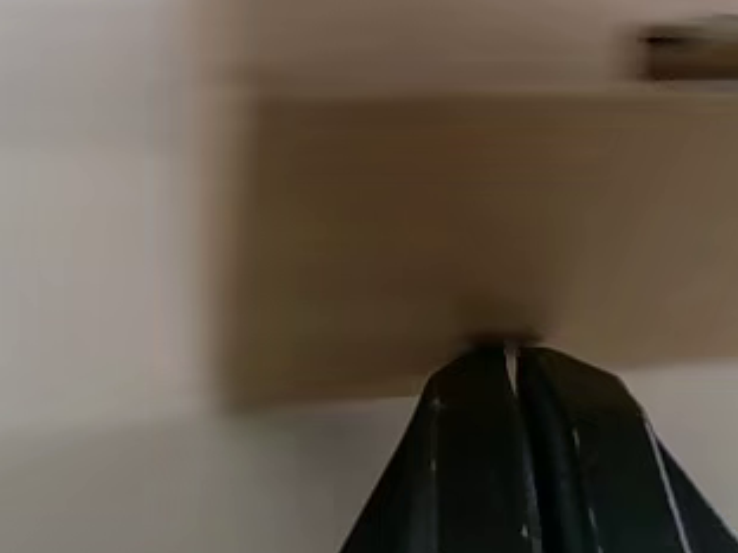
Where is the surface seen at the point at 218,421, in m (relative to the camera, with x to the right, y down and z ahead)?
(-0.015, 0.015, 0.097)

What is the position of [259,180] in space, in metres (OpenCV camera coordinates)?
(-0.008, -0.007, 0.066)

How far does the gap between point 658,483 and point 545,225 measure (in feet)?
0.074

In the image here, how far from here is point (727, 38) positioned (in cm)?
6.7

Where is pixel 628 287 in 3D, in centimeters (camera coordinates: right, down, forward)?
(2.4, 0.1, 8.7)

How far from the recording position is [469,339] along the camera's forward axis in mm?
91

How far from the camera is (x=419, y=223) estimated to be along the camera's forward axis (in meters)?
0.073

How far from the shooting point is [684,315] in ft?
0.312

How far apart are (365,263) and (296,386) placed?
0.076 feet

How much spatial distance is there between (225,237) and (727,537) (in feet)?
0.141

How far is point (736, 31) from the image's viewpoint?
6.7 cm

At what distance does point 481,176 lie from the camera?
0.068 metres

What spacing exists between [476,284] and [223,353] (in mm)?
24

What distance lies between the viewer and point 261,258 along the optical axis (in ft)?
0.244

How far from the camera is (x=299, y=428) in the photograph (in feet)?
0.322

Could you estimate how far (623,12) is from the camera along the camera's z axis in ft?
0.216
